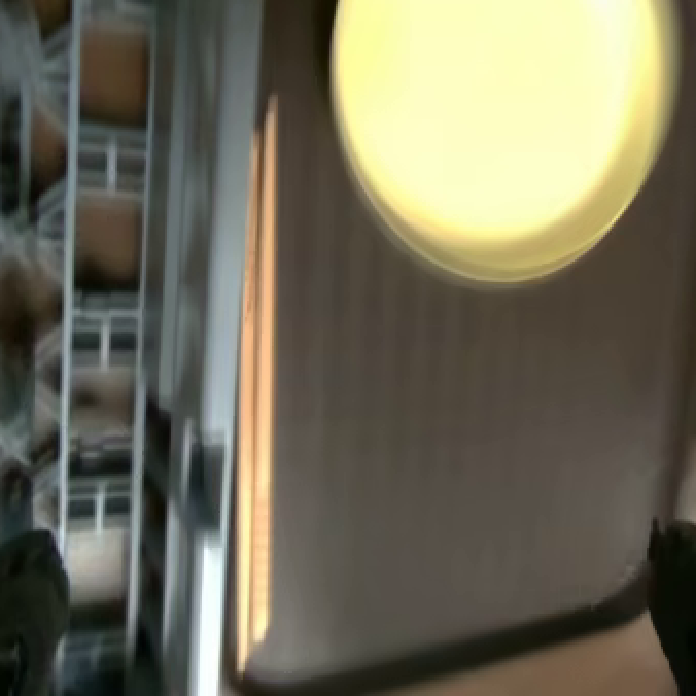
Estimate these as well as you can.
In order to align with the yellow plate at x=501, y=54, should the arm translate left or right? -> right
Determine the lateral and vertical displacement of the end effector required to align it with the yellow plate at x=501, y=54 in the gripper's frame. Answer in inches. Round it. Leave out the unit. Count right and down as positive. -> 3, -2
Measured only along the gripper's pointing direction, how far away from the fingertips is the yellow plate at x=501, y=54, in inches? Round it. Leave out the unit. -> 11
